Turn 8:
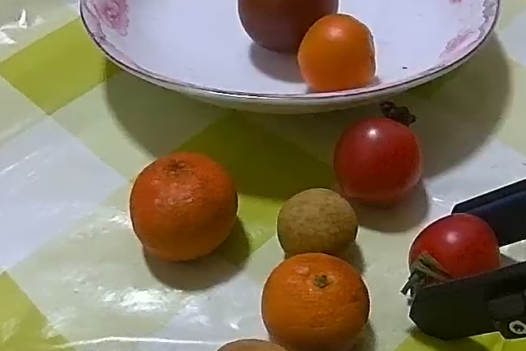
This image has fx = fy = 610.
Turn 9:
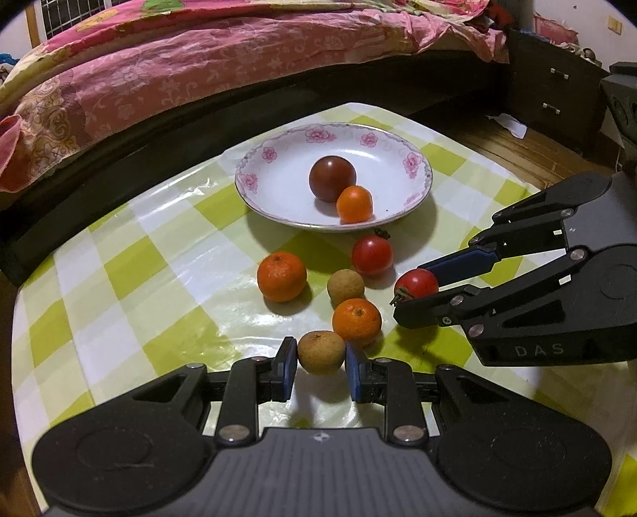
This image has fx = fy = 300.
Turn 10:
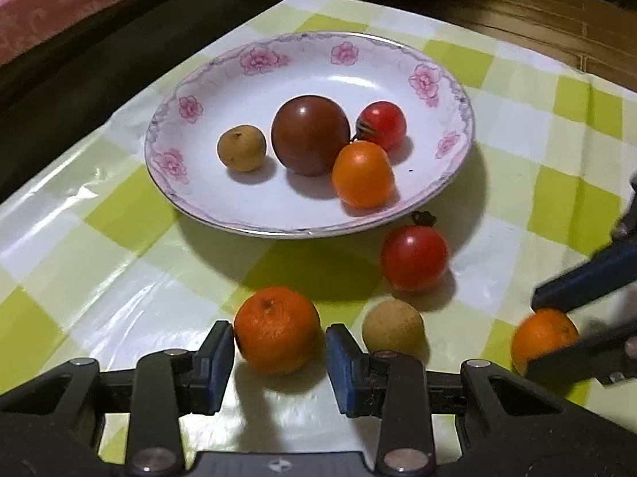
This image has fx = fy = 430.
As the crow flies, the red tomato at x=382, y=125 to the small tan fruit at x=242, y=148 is 0.075 m.
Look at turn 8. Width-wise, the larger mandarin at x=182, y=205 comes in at 0.034 m.
